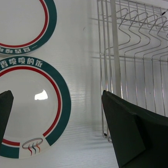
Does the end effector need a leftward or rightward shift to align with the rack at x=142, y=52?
right
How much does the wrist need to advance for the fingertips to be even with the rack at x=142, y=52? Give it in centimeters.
24.4 cm
